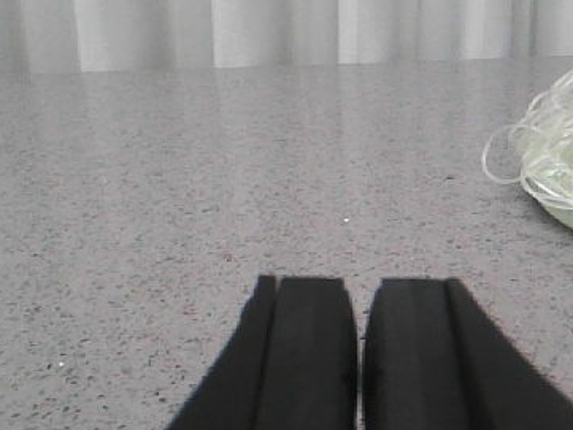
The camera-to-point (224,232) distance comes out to 41 centimetres.
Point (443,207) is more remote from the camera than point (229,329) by 10 centimetres.
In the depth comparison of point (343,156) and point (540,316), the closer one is point (540,316).
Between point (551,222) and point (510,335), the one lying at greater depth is point (551,222).
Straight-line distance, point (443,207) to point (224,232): 12 centimetres.
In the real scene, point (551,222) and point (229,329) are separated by 18 centimetres, point to point.
